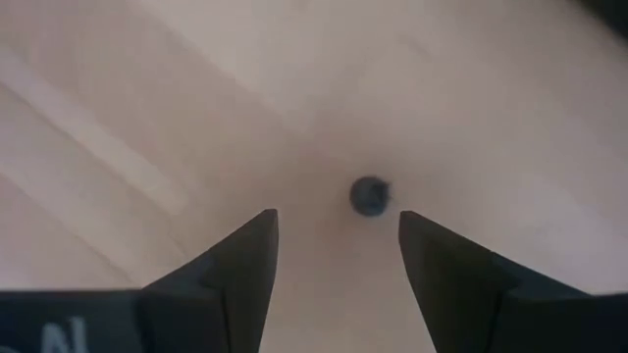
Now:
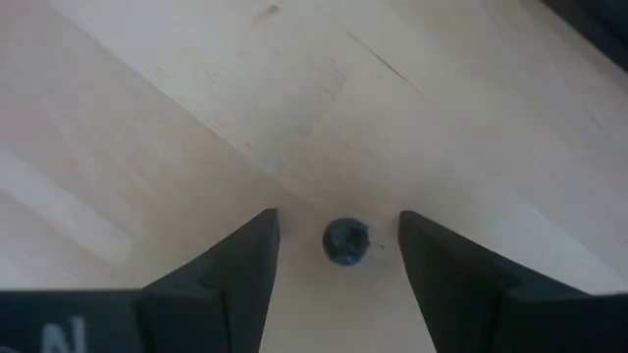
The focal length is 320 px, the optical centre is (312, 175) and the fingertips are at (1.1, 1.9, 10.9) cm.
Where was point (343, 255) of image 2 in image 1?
[367, 206]
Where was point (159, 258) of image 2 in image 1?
[211, 213]
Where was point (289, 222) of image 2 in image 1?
[323, 179]
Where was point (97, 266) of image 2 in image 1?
[160, 215]
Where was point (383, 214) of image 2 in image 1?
[401, 174]
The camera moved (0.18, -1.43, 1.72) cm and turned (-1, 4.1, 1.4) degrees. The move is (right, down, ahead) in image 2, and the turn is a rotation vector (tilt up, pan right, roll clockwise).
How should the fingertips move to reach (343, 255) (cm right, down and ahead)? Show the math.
Match in image 1: (367, 206)
Lens distortion: small
Without the rotation = (367, 206) rotated by (1, -4.1, -1.4) degrees = (344, 199)
Disparity in y = 199 - 255 = -56 px
Pixels from centre = 199 - 175 = 24 px
Depth = (focal length * move down - pixels from centre * move ahead) / disparity = (320 * (-1.43) - 24 * 1.72) / (-56) = (-457.6 - 41.28) / (-56) = -498.88 / (-56) = 8.9 cm
Right of the camera = (x - centre x) * depth / focal length = (343 - 312) * 8.9 / 320 = 0.9 cm
Down from the camera = (y - centre y) * depth / focal length = (255 - 175) * 8.9 / 320 = 2.2 cm
From the fingertips = (right, down, depth) - fingertips = (0.9, 2.2, 8.9) - (1.1, 1.9, 10.9) = (-0.2, 0.3, -2.0) cm
Between the fingers? yes
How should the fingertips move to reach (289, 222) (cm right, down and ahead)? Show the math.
Match in image 1: (323, 179)
Lens distortion: small
Without the rotation = (323, 179) rotated by (1, -4.1, -1.4) degrees = (300, 173)
Disparity in y = 173 - 222 = -49 px
Pixels from centre = 173 - 175 = -2 px
Depth = (focal length * move down - pixels from centre * move ahead) / disparity = (320 * (-1.43) - (-2) * 1.72) / (-49) = (-457.6 - (-3.44)) / (-49) = -454.16 / (-49) = 9.3 cm
Right of the camera = (x - centre x) * depth / focal length = (289 - 312) * 9.3 / 320 = -0.7 cm
Down from the camera = (y - centre y) * depth / focal length = (222 - 175) * 9.3 / 320 = 1.4 cm
From the fingertips = (right, down, depth) - fingertips = (-0.7, 1.4, 9.3) - (1.1, 1.9, 10.9) = (-1.8, -0.5, -1.6) cm
Between the fingers? maybe
